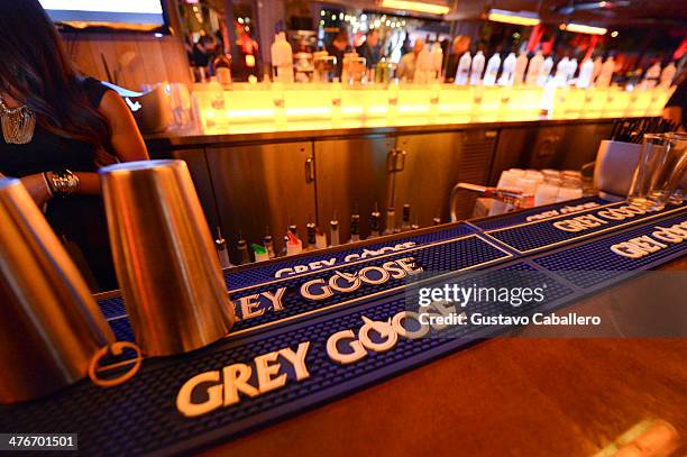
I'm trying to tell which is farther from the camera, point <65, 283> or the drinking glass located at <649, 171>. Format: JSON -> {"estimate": "drinking glass located at <649, 171>"}
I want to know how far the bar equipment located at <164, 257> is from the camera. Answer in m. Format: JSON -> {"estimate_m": 0.355}
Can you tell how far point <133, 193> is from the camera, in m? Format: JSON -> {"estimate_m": 0.341}
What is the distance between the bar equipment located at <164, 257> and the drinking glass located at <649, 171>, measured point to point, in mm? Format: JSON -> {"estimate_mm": 850}
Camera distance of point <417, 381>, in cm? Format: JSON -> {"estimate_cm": 38.1}
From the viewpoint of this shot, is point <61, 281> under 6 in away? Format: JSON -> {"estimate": false}
